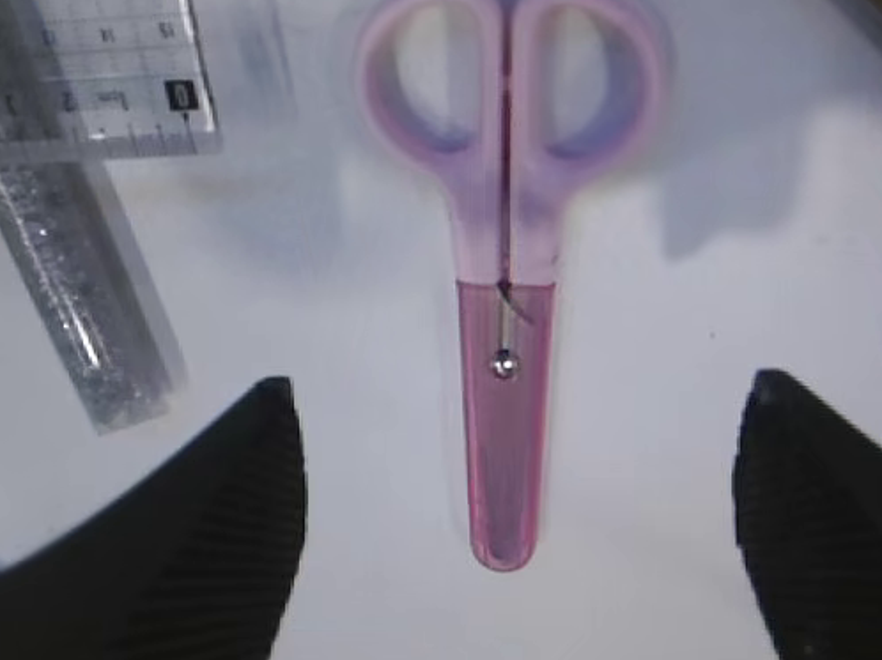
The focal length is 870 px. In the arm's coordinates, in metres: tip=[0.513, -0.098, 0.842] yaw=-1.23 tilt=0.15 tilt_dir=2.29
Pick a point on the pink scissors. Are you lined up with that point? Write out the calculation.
Pink scissors: at (507, 269)
Spot straight below the gripper: (542, 249)
Offset right in the image ≈ -0.006 m
Offset up in the image ≈ -0.005 m
Image right, in the arm's axes = (cos(yaw), sin(yaw)) = (cos(-1.23), sin(-1.23)) = (0.334, -0.942)
Image up, in the arm's axes = (-sin(yaw), cos(yaw)) = (0.942, 0.334)
Move = offset right × image right + offset up × image up = -0.006 × (0.334, -0.942) + (-0.005) × (0.942, 0.334) = (-0.007, 0.004) m
Target = tip + move = (0.513, -0.098) + (-0.007, 0.004) = (0.506, -0.094) m
Length of the move = √((-0.007)² + 0.004²) = 0.008 m
Lined up (within 0.02 m)? 0.008 < 0.02, so yes
